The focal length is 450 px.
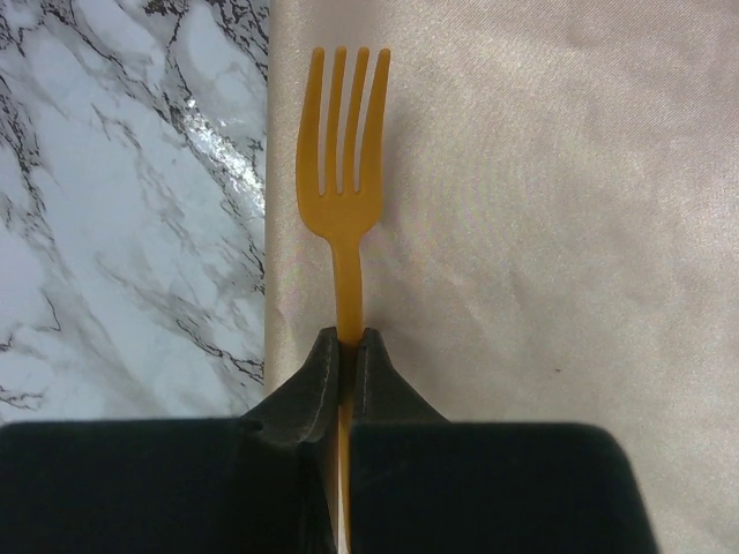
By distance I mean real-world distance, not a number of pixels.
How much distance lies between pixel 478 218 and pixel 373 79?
51 millimetres

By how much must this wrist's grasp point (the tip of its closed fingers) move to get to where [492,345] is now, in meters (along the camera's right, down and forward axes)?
(0.046, 0.003, 0.003)

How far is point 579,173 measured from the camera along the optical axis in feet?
0.431

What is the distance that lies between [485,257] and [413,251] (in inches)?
0.89

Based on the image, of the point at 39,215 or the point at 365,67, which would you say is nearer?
the point at 365,67

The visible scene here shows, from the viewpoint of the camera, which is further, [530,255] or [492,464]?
[530,255]

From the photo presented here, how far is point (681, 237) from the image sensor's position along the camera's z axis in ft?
0.437

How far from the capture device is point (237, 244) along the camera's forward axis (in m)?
0.153

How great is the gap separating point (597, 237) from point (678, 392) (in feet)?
0.204

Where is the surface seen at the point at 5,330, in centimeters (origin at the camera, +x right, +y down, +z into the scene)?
(-14.7, 2.0, 17.9)

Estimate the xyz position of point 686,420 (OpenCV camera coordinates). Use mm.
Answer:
(106, 48, 152)

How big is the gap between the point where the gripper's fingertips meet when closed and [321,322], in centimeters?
1.4

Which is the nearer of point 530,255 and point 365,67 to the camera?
point 365,67

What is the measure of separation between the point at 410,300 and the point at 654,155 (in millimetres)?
83

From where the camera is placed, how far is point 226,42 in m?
0.133

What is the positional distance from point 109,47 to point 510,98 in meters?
0.123

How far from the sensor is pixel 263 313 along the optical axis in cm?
16.1

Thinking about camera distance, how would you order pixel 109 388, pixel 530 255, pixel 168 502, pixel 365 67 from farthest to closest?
pixel 109 388, pixel 530 255, pixel 365 67, pixel 168 502

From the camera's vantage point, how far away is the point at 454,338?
6.04 inches

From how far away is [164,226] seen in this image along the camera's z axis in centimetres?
15.5

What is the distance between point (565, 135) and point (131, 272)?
0.151 m

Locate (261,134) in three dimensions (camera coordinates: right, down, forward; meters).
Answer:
(-0.035, -0.045, 0.141)

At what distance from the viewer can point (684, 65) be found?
0.119m

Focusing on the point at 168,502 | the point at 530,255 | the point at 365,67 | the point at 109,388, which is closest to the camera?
the point at 168,502

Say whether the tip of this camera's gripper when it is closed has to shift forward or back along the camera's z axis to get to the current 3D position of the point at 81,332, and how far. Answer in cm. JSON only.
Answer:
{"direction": "forward", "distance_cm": 2.5}

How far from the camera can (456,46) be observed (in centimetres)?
12.5

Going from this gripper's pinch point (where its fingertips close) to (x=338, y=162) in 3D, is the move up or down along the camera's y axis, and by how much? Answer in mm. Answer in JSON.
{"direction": "up", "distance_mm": 51}
